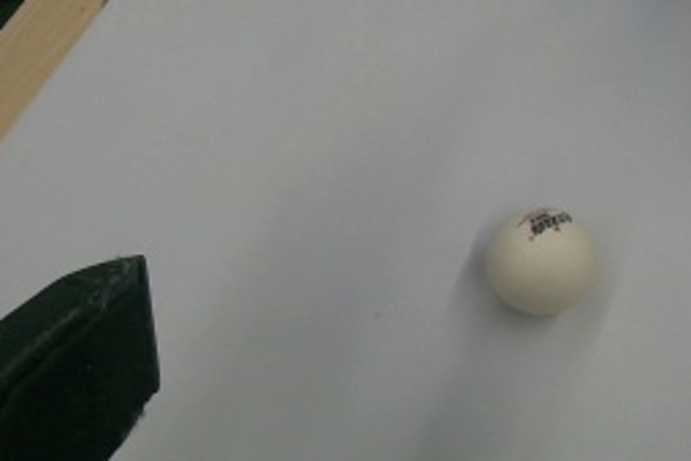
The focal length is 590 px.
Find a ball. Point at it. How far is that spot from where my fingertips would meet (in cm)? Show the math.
Where the fingertips would meet: pixel (440, 278), depth ≈ 11.4 cm
Ball: pixel (540, 261), depth ≈ 20.6 cm
Ahead = object depth - fingertip depth = 20.6 - 11.4 = 9.2 cm
Right of the fingertips ≈ 4.3 cm
Down from the fingertips ≈ 0.0 cm
Distance = sqrt(ahead^2 + right^2 + down^2) = sqrt(9.2^2 + 4.3^2 + 0.0^2) = 10.2 cm
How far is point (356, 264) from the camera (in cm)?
26.0
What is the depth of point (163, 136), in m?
0.311
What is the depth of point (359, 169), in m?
0.280
